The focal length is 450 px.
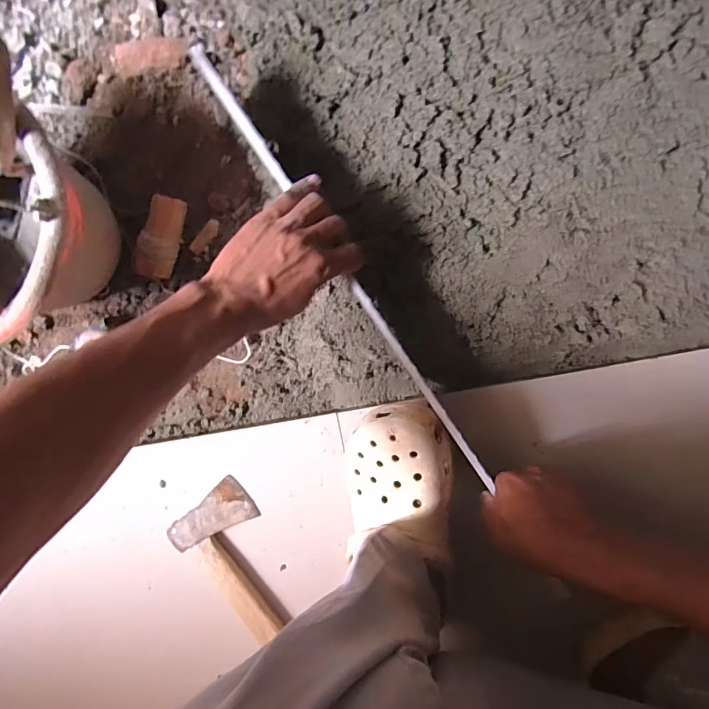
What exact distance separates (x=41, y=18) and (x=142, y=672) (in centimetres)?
74.9

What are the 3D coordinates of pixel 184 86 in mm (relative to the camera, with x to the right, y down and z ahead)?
(-191, -301, 503)

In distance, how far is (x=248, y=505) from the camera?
20.19 inches

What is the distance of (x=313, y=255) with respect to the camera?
36.4cm

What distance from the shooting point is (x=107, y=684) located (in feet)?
1.56

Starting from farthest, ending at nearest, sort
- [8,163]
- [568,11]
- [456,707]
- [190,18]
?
[190,18], [568,11], [8,163], [456,707]

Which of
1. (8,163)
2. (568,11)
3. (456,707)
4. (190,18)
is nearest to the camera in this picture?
(456,707)

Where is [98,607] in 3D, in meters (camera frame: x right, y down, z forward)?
(-0.288, 0.284, 0.502)

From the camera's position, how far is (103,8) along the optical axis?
0.51 m

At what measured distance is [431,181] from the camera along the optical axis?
459mm

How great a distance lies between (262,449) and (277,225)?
262 mm

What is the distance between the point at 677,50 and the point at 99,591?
2.680 ft

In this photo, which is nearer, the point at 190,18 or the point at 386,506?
the point at 386,506

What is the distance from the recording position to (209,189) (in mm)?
520

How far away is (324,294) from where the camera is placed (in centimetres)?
49.0

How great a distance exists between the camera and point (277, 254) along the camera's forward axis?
0.35 metres

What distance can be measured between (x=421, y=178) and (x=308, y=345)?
21.4 cm

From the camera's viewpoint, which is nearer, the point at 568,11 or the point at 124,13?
the point at 568,11

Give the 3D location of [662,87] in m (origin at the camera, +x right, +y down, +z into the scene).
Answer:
(0.292, -0.253, 0.425)

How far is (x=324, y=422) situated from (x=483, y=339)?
19.5 cm

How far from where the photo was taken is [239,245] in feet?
1.19

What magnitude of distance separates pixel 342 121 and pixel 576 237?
0.27m
